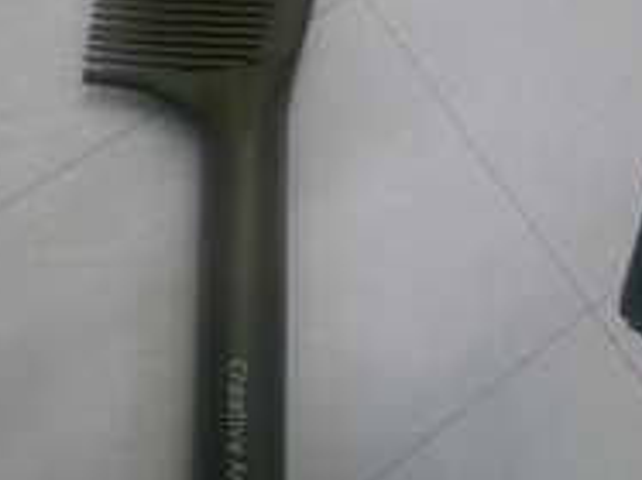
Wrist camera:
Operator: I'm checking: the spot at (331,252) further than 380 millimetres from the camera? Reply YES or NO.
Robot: NO.
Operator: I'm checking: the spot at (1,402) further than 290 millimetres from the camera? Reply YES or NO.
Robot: NO.
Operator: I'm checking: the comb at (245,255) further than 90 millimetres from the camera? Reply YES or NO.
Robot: YES.
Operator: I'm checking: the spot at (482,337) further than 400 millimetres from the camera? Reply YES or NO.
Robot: NO.
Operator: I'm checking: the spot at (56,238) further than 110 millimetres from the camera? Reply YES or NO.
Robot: YES.
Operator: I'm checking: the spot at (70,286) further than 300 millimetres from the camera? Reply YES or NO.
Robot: NO.
